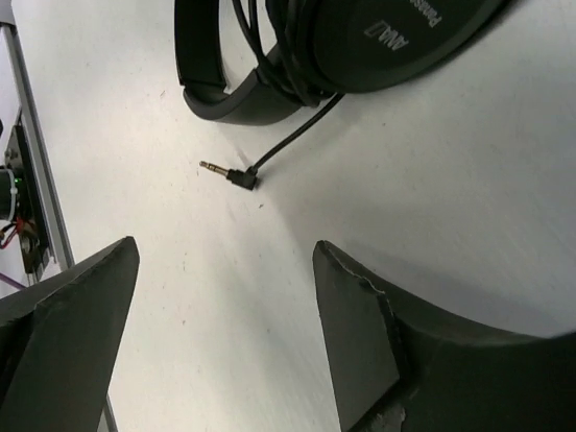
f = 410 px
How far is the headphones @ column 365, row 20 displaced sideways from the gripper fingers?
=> right by 0.040 m
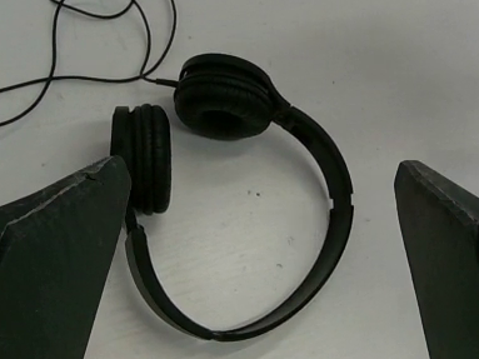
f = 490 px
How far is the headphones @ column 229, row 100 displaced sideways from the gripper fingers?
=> left by 0.027 m
